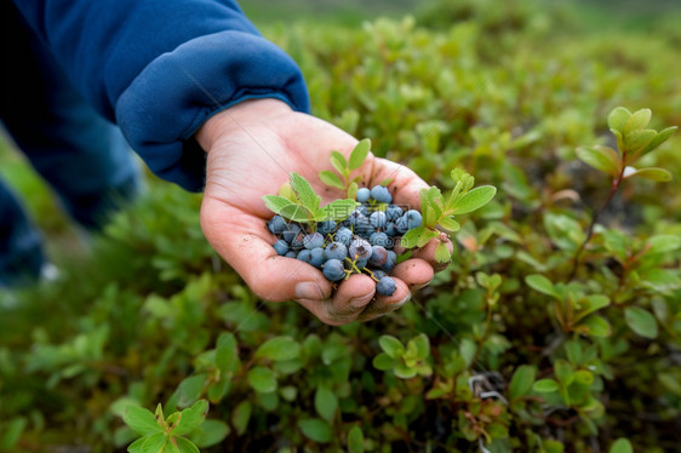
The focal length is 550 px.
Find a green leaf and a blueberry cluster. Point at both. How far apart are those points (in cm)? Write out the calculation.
Green leaf: at (474, 200), depth ~ 29.2 cm
Blueberry cluster: at (350, 239), depth ~ 30.3 cm
Gap across the image ~ 6.9 cm
Depth gap = 30.3 - 29.2 = 1.1 cm
Straight-line distance = sqrt(gap across the image**2 + depth gap**2) = sqrt(6.9**2 + 1.1**2) = 7.0 cm
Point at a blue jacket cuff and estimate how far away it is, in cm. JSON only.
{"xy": [200, 98], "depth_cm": 37.3}
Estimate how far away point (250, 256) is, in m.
0.30
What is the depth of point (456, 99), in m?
0.51
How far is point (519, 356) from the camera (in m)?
0.38
